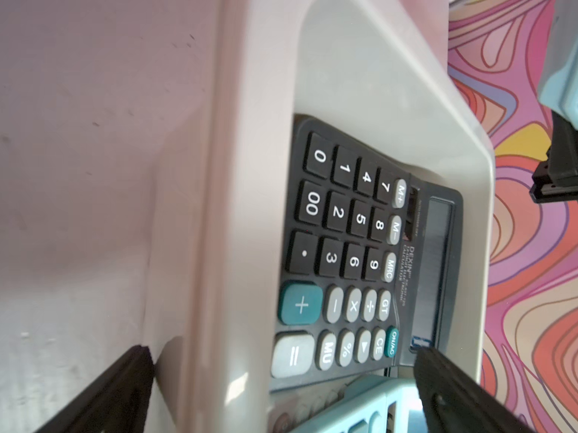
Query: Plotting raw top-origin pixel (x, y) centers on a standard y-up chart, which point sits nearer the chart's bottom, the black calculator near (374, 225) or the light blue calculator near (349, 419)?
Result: The black calculator
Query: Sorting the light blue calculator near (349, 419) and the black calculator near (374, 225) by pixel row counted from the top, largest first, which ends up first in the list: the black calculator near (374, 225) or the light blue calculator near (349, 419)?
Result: The light blue calculator
